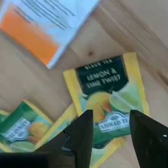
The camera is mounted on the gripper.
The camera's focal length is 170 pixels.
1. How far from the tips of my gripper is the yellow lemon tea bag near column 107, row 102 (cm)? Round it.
The fingertips are 4 centimeters from the yellow lemon tea bag near column 107, row 102.
